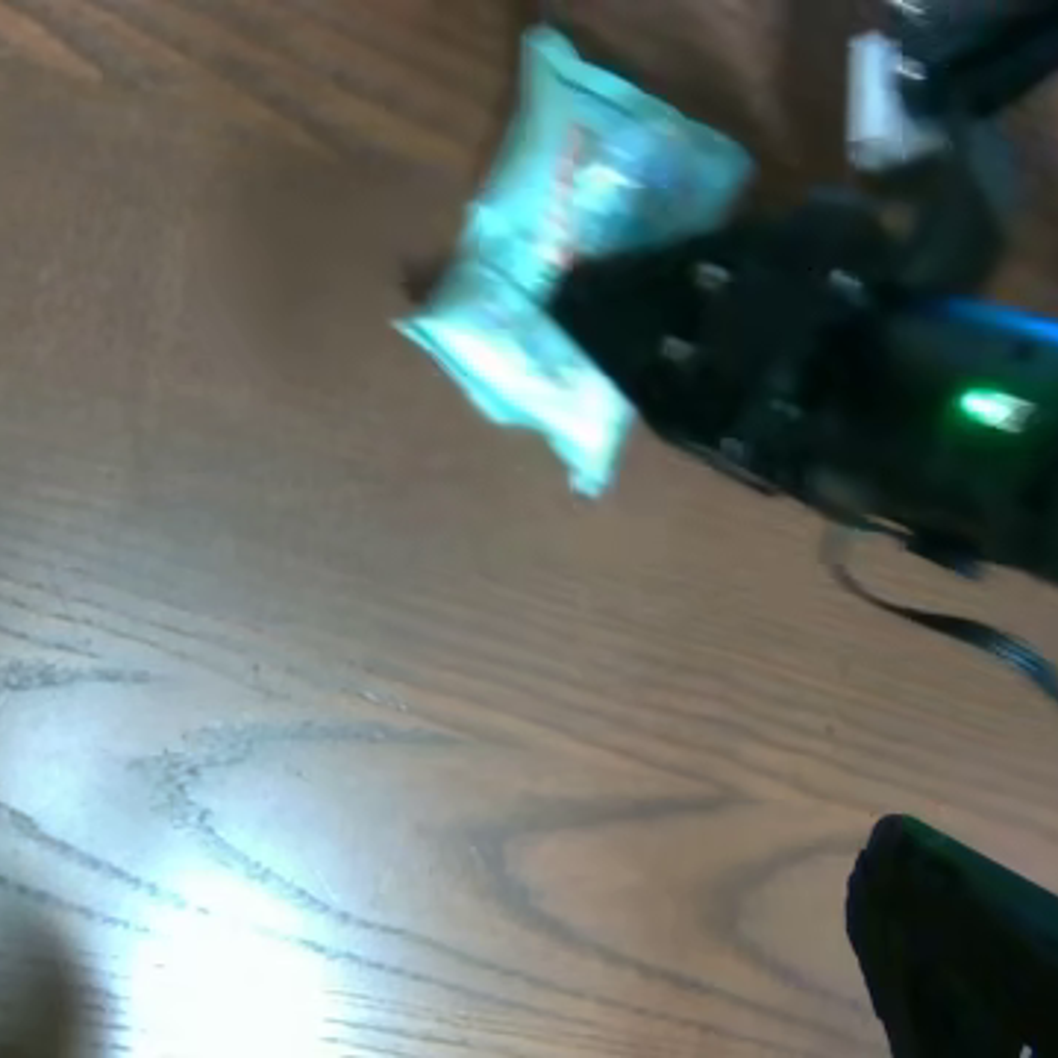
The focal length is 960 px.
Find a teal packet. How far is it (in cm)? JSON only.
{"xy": [615, 177], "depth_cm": 28.6}
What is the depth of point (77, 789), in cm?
32.2
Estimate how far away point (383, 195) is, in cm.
31.8
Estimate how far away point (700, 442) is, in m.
0.243
